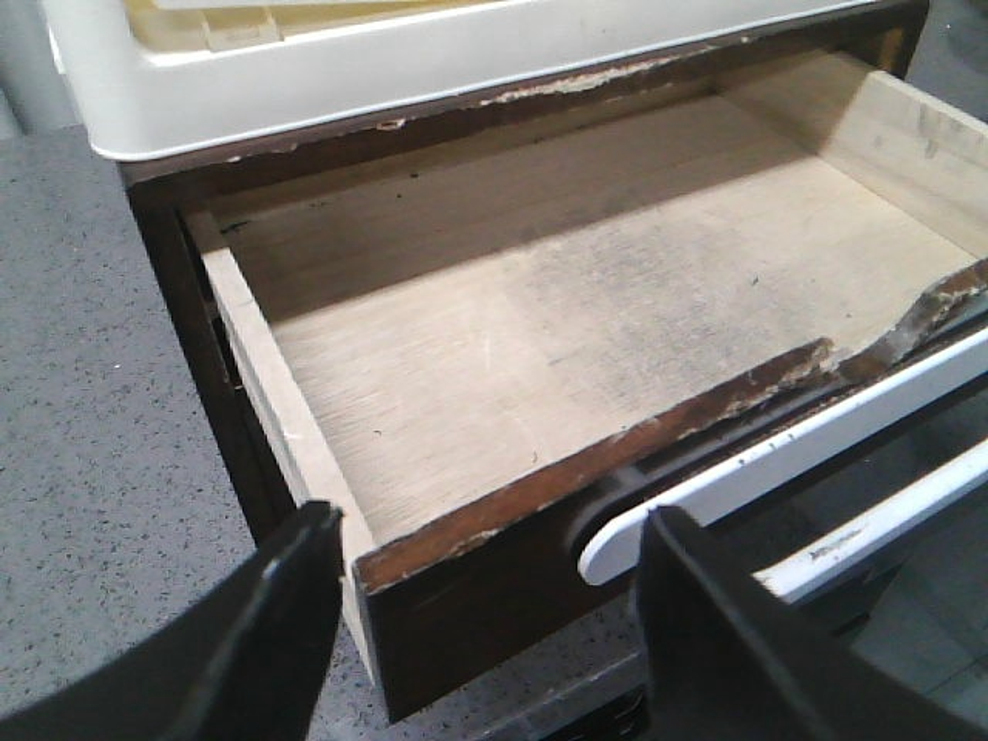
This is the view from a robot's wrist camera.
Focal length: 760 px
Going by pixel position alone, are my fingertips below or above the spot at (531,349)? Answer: below
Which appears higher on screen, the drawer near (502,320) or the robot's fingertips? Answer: the drawer near (502,320)
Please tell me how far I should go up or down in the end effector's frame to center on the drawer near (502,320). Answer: down: 2.9cm
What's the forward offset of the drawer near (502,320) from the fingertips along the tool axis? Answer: ~19.4cm
